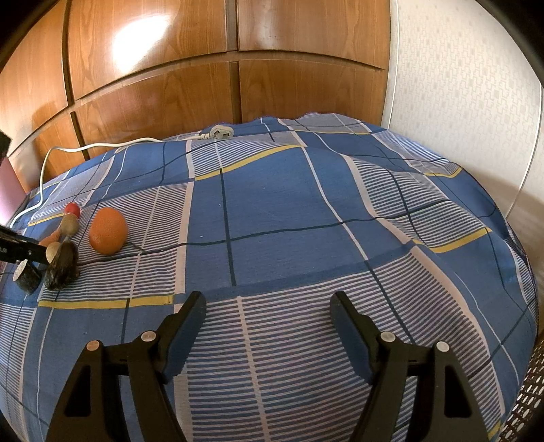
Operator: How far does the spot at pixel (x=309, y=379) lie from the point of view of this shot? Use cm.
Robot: 8.5 centimetres
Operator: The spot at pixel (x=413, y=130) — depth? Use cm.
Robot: 36.3 centimetres
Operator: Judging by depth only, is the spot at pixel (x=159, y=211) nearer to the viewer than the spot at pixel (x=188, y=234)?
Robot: No
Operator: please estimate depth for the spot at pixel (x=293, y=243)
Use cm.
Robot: 15.4 centimetres
